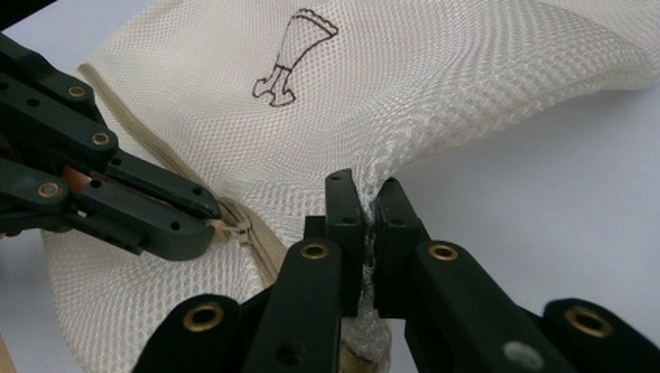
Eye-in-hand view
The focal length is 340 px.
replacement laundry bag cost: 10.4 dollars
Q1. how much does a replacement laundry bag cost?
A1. 10.4 dollars

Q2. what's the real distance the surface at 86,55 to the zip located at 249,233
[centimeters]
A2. 32.9

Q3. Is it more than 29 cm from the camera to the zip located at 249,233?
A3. no

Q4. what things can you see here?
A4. a white mesh bag with a zip, two black grippers and a pale surface underneath.

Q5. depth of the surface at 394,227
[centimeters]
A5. 7.9

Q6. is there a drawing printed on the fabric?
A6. yes, there's a small dark outline drawing on it.

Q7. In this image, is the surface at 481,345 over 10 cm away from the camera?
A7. no

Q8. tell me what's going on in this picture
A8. one black gripper is pinching the edge of a white mesh bag while another one is at its zip.

